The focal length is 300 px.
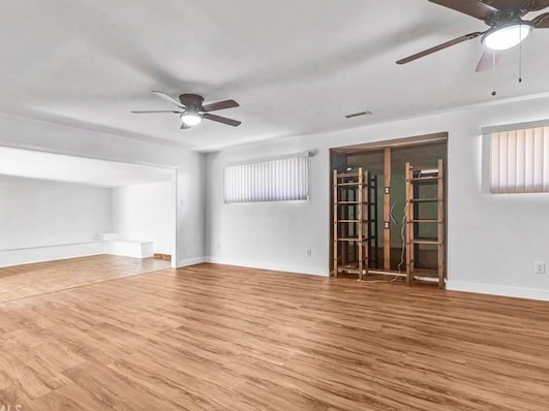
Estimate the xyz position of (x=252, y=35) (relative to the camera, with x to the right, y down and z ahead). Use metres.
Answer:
(-0.17, -1.30, 2.25)

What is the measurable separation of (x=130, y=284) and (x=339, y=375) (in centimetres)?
386

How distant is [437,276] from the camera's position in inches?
178

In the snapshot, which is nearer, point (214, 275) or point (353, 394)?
point (353, 394)

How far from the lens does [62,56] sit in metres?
2.48

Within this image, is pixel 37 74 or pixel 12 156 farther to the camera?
pixel 12 156

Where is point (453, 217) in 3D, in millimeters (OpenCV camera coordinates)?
(2533, 166, 4236)

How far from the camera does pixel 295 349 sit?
8.17ft

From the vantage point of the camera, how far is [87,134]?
4.69 meters

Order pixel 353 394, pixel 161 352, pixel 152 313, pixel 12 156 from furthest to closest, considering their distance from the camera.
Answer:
1. pixel 12 156
2. pixel 152 313
3. pixel 161 352
4. pixel 353 394

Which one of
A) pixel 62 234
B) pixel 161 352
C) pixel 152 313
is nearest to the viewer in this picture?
pixel 161 352

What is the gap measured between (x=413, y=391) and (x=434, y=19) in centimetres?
252

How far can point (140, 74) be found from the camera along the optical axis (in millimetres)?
2844

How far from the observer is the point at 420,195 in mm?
5007

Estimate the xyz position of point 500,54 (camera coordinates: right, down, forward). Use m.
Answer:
(1.76, -1.18, 2.31)

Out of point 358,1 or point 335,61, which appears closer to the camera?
point 358,1

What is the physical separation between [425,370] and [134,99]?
12.7 ft

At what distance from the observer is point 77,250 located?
7.75m

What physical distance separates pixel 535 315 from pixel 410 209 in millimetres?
1878

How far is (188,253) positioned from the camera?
638 centimetres

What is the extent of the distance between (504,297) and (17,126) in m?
6.74

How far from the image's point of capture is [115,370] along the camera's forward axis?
2180 mm

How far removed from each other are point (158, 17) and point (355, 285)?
412 cm
